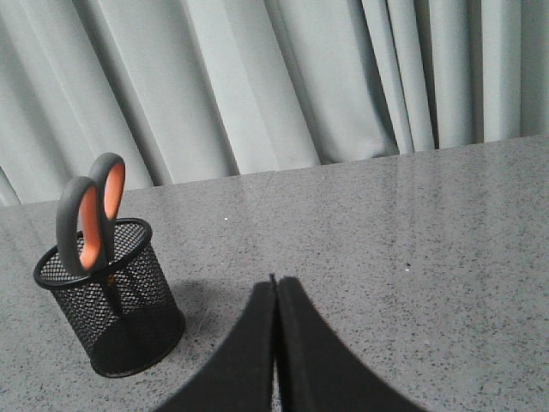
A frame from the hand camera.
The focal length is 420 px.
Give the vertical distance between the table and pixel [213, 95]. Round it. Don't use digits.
twelve centimetres
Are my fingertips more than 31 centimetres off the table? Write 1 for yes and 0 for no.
0
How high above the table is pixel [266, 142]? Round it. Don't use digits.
four centimetres
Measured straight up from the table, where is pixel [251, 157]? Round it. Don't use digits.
two centimetres
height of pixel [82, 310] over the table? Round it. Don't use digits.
seven centimetres
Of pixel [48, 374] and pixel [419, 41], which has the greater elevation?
pixel [419, 41]
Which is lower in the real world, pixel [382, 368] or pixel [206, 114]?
pixel [382, 368]
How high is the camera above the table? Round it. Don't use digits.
twenty-four centimetres
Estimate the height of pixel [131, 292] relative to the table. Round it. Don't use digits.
seven centimetres
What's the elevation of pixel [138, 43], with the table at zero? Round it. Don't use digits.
twenty-two centimetres
